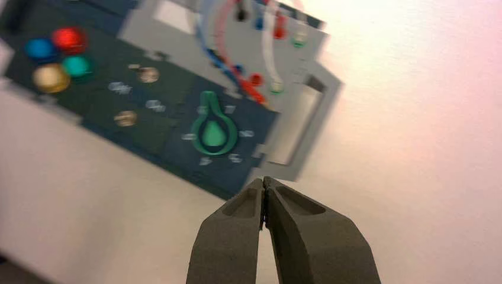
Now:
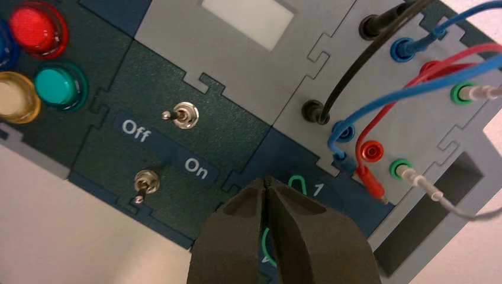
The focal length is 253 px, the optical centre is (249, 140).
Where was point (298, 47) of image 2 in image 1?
[206, 31]
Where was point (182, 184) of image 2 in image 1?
[148, 116]
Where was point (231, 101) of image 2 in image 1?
[175, 64]
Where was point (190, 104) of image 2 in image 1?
[152, 68]
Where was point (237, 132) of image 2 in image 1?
[178, 80]
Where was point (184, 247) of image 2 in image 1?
[151, 161]
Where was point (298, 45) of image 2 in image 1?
[206, 29]
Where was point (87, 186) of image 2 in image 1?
[92, 126]
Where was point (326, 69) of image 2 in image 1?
[222, 39]
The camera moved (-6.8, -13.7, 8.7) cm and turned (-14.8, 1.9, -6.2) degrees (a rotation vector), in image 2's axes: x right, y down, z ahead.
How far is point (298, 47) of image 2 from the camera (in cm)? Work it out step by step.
In image 1: (206, 31)
Lens distortion: small
Corrected for the turn = (206, 31) rotated by (14.8, -1.9, 6.2) degrees = (207, -65)
Shift in y = -65 - 47 = -112 px
Pixels from centre = -65 - 140 = -205 px
Depth = (focal length × move down - pixels from centre × move ahead) / shift = (253 × (-13.7) - (-205) × 8.7) / (-112) = (-3466.1 - (-1783.5)) / (-112) = -1682.6 / (-112) = 15.0 cm
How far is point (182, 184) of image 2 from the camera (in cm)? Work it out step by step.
In image 1: (148, 116)
Lens distortion: small
Corrected for the turn = (148, 116) rotated by (14.8, -1.9, 6.2) degrees = (138, 34)
Shift in y = 34 - 184 = -150 px
Pixels from centre = 34 - 140 = -106 px
Depth = (focal length × move down - pixels from centre × move ahead) / shift = (253 × (-13.7) - (-106) × 8.7) / (-150) = (-3466.1 - (-922.2)) / (-150) = -2543.9 / (-150) = 17.0 cm
